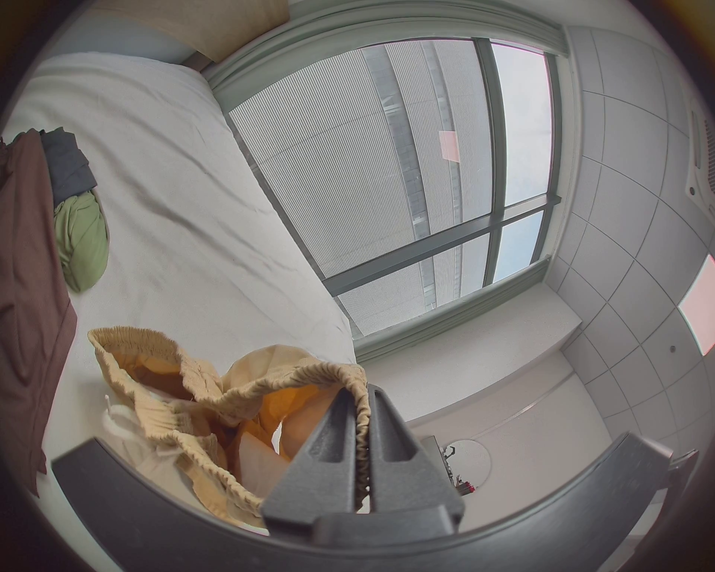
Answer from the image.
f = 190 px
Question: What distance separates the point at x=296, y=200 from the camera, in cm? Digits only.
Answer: 110.8

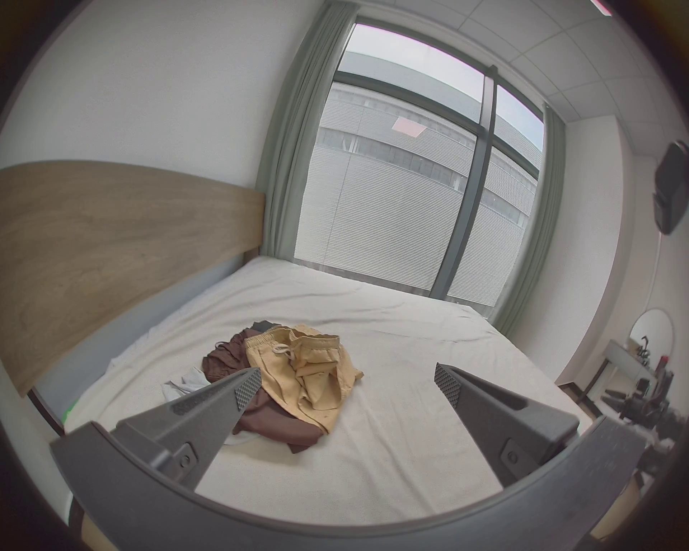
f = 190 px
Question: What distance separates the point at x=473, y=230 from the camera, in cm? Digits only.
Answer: 143.9

